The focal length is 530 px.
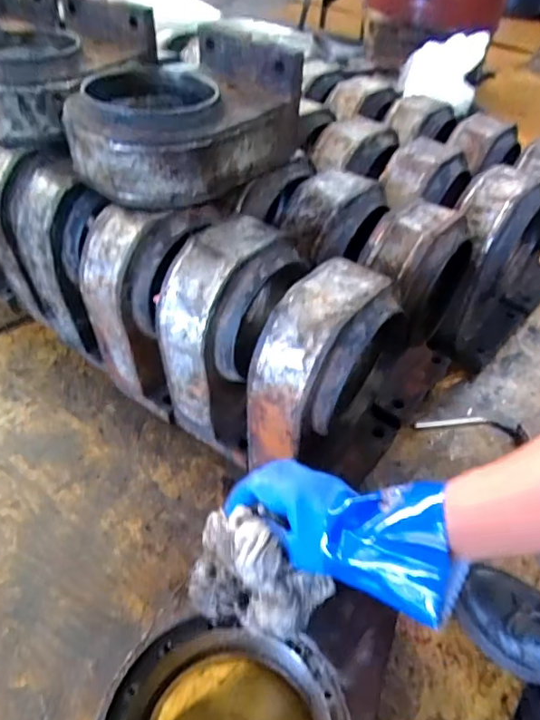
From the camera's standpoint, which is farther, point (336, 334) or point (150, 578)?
point (150, 578)

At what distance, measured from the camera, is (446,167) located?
1.00m

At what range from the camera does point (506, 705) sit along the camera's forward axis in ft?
1.88

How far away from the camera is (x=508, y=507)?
384 mm

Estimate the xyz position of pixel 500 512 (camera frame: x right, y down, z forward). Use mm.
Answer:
(172, 114, 387)

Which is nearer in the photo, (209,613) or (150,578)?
(209,613)

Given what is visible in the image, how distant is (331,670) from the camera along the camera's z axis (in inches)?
18.71

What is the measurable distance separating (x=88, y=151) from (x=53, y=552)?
52.5 centimetres

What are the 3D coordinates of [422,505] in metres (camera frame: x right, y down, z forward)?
(0.126, 0.120, 0.429)

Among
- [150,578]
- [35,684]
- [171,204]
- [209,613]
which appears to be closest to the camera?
[209,613]

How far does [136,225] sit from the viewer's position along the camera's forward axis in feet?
2.33

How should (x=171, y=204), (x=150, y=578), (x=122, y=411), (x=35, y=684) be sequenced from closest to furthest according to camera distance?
(x=35, y=684), (x=150, y=578), (x=171, y=204), (x=122, y=411)

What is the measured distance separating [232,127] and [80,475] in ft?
1.75

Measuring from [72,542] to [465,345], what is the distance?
79.9 cm

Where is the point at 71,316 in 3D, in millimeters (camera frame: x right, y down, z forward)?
(-327, -71, 883)

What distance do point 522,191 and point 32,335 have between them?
0.92 m

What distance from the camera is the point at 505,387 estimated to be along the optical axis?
3.300ft

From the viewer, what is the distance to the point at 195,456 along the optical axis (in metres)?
0.81

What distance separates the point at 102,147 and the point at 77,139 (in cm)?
6.2

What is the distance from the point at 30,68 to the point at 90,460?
0.57 m

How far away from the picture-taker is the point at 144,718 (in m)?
0.51

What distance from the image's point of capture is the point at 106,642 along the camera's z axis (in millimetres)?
600

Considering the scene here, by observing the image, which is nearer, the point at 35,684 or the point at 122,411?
the point at 35,684
